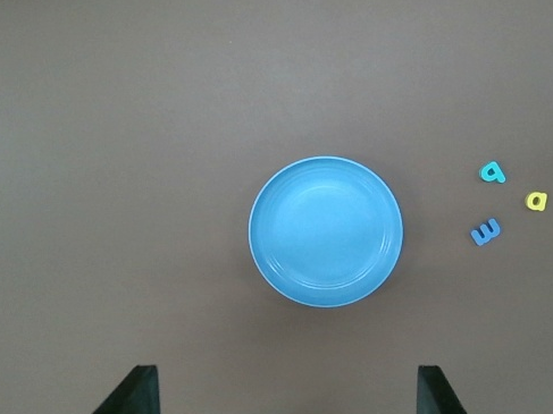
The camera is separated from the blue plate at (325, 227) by 0.582 m.
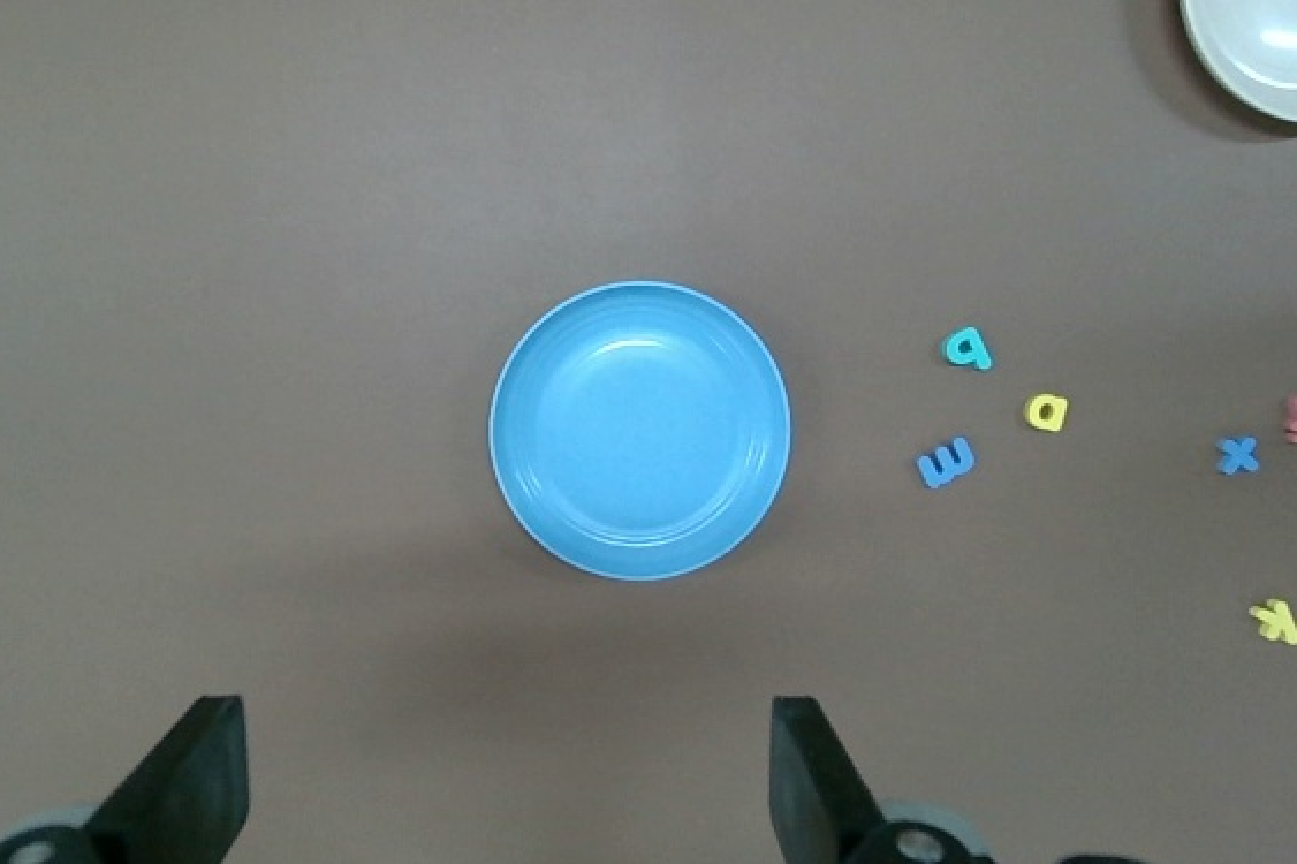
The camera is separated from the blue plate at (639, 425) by 0.606 m.
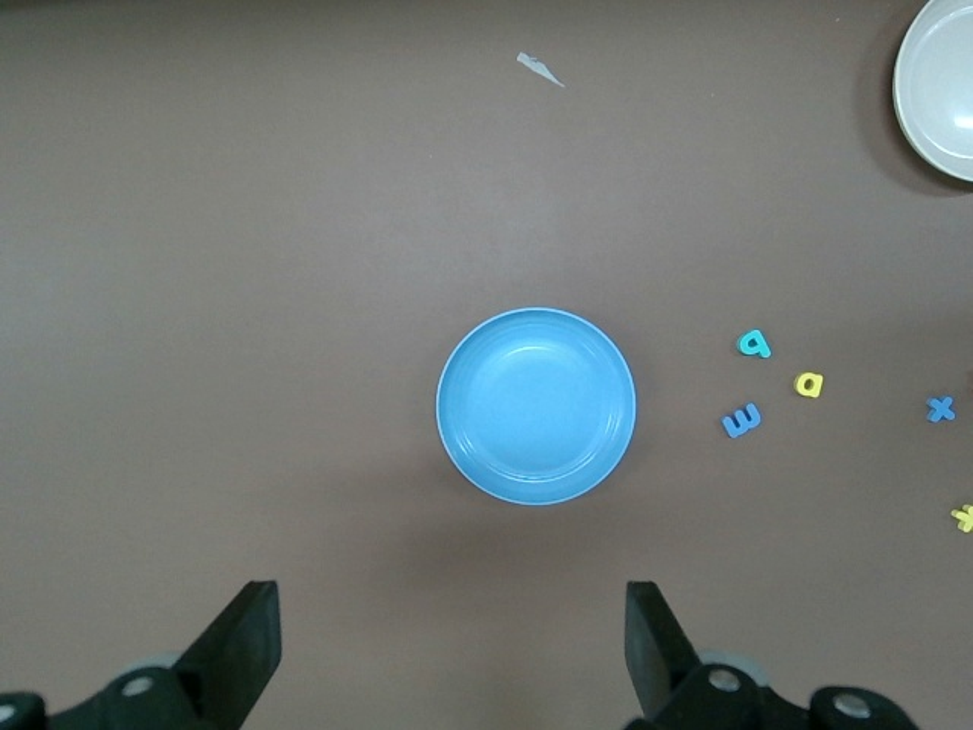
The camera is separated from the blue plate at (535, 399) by 0.602 m.
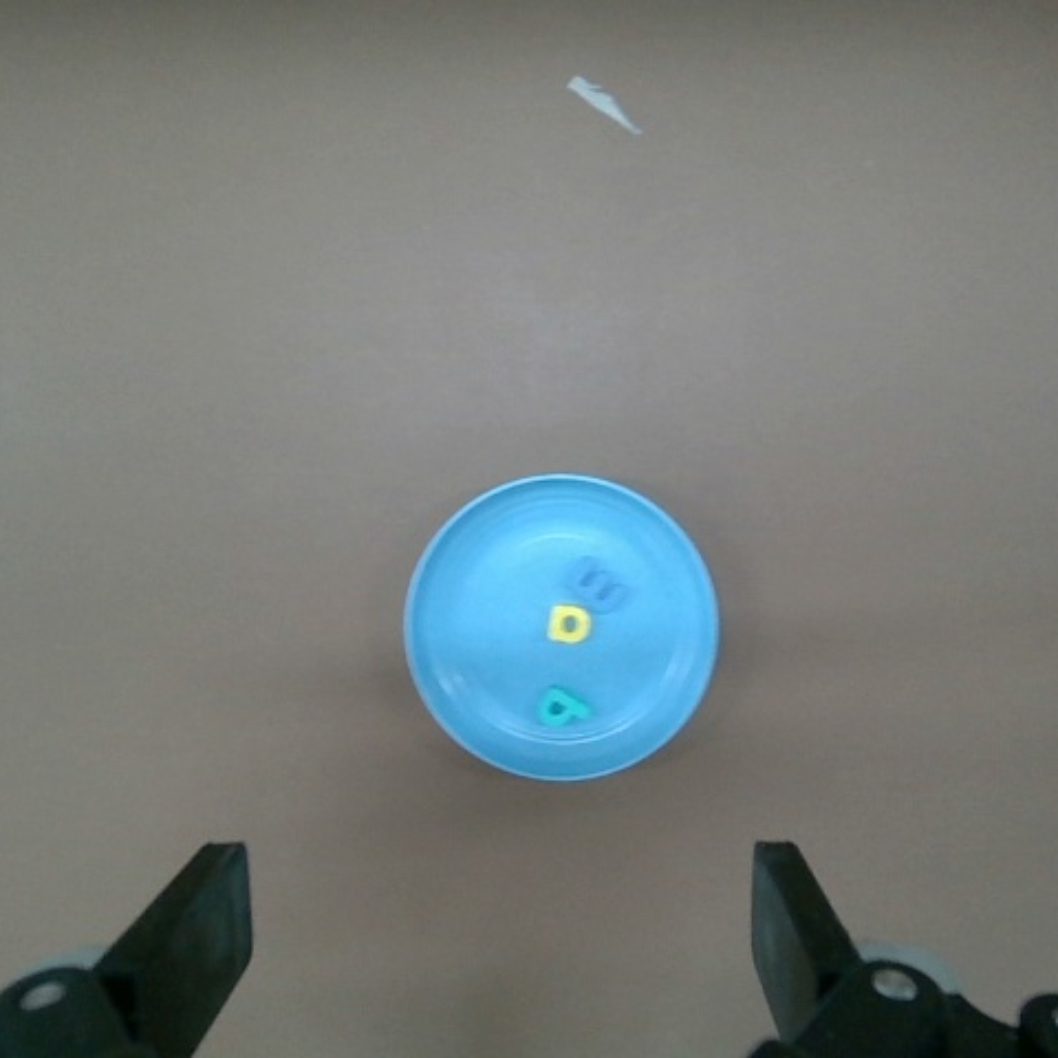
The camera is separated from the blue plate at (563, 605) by 0.560 m.
